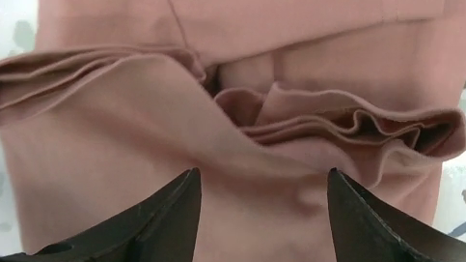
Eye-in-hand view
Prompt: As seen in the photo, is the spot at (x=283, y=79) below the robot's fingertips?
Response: No.

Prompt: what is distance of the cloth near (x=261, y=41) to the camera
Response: 6.7 inches.

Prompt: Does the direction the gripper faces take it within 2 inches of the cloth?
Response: Yes.

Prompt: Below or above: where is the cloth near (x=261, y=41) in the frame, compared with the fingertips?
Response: Above.

